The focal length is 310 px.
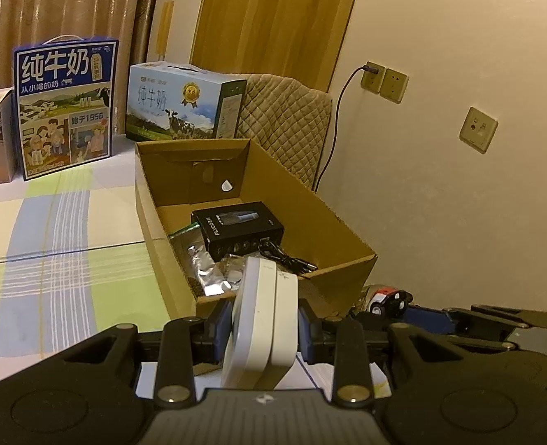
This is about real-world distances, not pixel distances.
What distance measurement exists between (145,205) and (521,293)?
821mm

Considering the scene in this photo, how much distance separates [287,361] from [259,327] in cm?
1.8

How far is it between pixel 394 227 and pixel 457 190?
0.809 ft

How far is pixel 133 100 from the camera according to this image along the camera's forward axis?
0.69 metres

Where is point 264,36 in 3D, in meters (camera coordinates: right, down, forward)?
(-0.022, -0.555, 0.801)

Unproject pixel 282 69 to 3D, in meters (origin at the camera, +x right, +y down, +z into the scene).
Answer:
(0.033, -0.488, 0.899)

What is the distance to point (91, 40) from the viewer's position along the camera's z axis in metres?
0.46

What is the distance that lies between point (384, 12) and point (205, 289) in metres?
0.96

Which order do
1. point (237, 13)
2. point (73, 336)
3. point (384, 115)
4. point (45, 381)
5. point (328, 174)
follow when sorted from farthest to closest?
point (328, 174) → point (384, 115) → point (237, 13) → point (73, 336) → point (45, 381)

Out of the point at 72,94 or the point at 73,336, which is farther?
the point at 72,94

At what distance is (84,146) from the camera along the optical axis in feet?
1.91

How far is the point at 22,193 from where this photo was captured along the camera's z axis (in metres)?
0.47

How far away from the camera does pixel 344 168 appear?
1037mm

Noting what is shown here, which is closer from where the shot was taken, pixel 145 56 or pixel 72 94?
pixel 72 94

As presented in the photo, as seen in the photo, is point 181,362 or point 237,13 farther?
point 237,13

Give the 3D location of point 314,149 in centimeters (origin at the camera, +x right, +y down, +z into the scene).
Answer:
(14.7, -26.0, 106.8)

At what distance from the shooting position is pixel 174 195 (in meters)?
0.54

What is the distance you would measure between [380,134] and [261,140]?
37.3 cm

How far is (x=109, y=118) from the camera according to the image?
595 mm

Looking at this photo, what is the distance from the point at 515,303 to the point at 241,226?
0.69 meters

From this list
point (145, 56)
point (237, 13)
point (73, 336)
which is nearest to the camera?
point (73, 336)

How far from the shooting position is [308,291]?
0.30 metres

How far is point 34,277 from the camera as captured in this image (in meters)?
0.34
